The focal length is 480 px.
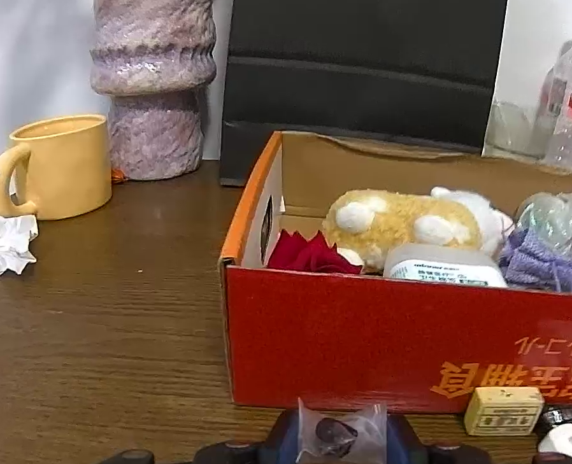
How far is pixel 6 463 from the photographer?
0.16 metres

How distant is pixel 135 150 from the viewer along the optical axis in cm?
47.2

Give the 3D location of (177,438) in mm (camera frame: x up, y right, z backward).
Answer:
(-85, -48, -183)

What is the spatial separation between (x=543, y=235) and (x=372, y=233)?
0.16 m

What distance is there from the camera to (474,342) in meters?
0.17

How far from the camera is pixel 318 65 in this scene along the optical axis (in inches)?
16.90

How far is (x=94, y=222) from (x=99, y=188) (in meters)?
0.04

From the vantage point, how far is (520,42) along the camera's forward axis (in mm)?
503

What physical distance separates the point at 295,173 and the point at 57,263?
0.651ft

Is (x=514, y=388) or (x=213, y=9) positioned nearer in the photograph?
(x=514, y=388)

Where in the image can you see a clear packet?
[341,433]

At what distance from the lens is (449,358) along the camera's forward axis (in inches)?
7.07

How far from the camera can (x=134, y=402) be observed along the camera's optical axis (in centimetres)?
20.1

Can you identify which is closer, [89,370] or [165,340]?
[89,370]

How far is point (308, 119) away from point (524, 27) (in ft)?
1.00

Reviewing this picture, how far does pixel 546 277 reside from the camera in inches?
9.75

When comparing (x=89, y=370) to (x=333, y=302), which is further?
(x=89, y=370)

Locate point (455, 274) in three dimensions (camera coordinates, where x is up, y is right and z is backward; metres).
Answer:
(-0.020, 0.084, -0.227)
